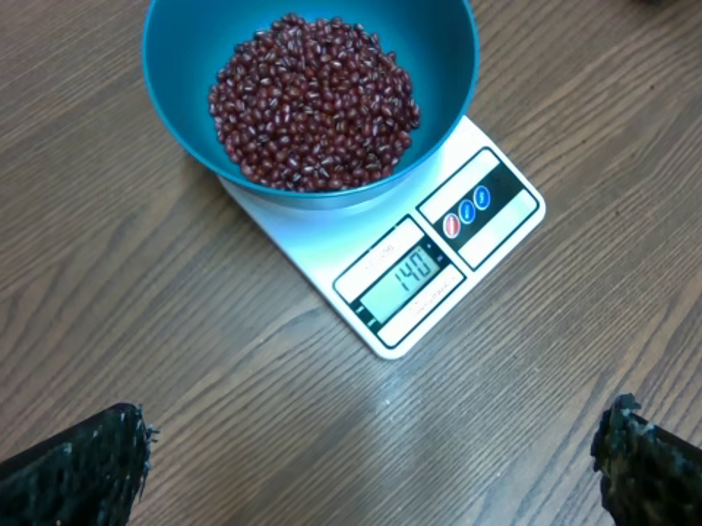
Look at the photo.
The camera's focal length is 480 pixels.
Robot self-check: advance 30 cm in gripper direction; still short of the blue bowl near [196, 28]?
no
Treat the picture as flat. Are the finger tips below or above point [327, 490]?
above
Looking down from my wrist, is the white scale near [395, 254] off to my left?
no
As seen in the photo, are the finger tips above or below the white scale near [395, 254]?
below
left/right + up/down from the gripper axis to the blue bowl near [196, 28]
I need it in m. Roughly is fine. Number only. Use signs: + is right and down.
(-0.10, -0.07)
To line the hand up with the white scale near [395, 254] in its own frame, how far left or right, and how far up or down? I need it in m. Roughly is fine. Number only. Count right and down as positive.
(0.01, 0.05)
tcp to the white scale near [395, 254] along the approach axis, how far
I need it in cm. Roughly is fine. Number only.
20
